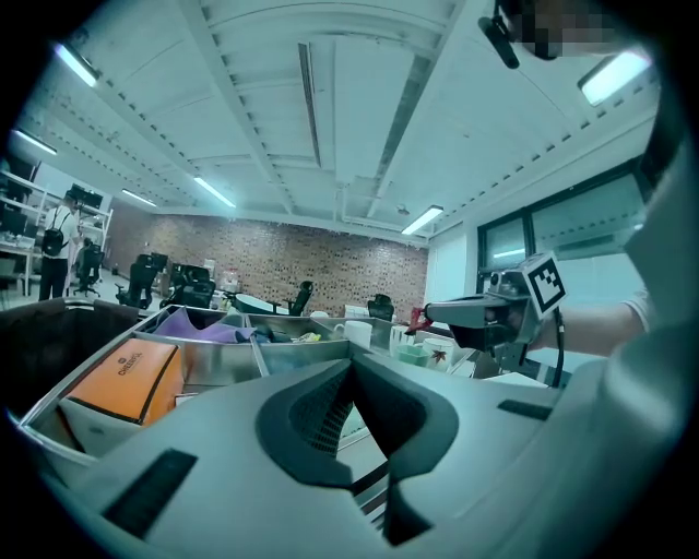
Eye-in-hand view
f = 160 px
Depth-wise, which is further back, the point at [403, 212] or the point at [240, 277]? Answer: The point at [240, 277]
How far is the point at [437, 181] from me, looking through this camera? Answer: 2.1 m
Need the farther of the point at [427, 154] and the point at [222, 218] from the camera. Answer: The point at [222, 218]
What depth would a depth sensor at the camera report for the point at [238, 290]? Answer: 3.3 m
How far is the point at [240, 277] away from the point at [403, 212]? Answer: 3.7 m
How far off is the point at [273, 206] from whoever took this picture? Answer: 3.5 m
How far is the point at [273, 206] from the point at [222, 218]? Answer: 1.4 m
